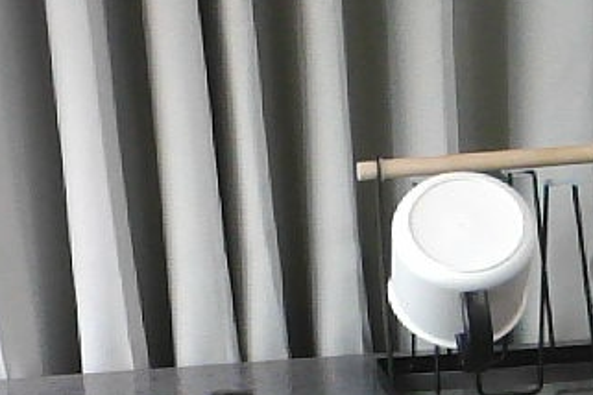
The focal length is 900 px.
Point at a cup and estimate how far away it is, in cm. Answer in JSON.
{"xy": [462, 226], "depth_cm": 57.1}
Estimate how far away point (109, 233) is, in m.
0.786
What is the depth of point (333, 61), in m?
0.763
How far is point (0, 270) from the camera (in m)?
0.791
